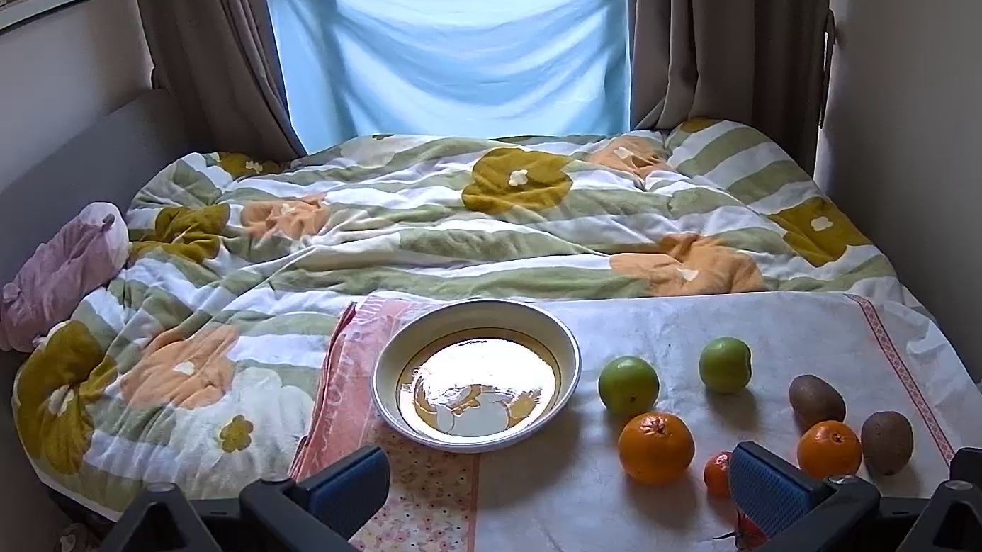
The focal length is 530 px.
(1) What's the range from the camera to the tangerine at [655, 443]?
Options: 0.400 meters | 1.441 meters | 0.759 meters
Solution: 0.400 meters
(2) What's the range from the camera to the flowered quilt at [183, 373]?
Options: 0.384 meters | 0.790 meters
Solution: 0.790 meters
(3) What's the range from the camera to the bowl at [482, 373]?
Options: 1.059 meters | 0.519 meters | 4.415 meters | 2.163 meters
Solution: 0.519 meters
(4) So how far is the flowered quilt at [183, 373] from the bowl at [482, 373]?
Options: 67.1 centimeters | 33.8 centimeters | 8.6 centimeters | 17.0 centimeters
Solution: 67.1 centimeters
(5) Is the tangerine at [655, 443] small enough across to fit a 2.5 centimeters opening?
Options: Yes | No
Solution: No
